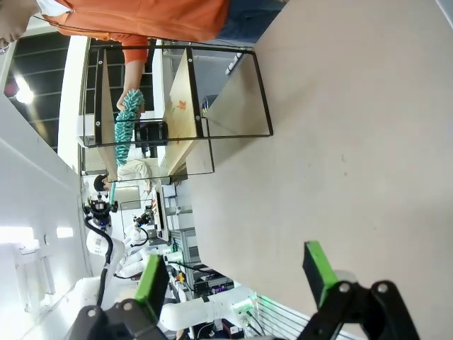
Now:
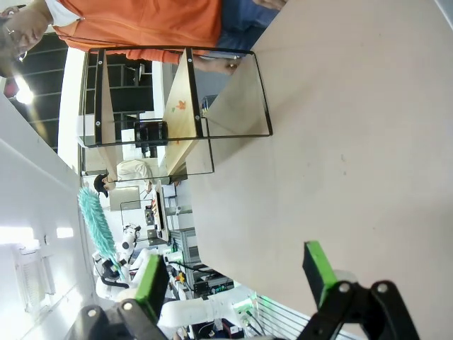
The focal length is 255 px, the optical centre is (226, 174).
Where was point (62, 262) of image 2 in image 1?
[62, 262]
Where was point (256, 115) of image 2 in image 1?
[257, 116]
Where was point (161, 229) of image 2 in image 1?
[161, 229]
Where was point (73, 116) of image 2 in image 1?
[73, 116]
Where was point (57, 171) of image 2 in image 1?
[57, 170]
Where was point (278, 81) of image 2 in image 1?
[279, 81]
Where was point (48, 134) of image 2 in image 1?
[48, 134]
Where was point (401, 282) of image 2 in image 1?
[401, 282]
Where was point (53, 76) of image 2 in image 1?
[53, 75]
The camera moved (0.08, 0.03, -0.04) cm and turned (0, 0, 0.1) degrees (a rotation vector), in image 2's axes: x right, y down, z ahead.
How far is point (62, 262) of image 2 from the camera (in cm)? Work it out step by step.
In image 1: (62, 262)
Lens distortion: too large to triangulate
Estimated depth ≈ 341.3 cm
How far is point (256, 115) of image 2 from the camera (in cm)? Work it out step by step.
In image 1: (257, 116)
Lens distortion: small
Corrected for the turn = (257, 116) rotated by (0, 0, -0.1) degrees = (257, 116)
Shift in x = 257 - 256 = 1 px, too small to triangulate
Estimated depth ≈ 56.2 cm
